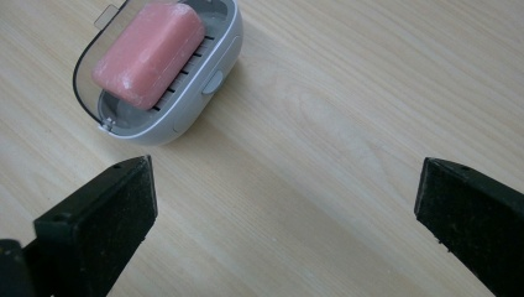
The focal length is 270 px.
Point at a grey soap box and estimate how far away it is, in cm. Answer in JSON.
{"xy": [150, 126], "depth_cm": 16.2}
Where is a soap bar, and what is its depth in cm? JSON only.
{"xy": [141, 64], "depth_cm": 17.0}
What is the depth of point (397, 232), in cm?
21.3
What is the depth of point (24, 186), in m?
0.220
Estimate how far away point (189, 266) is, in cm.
20.8
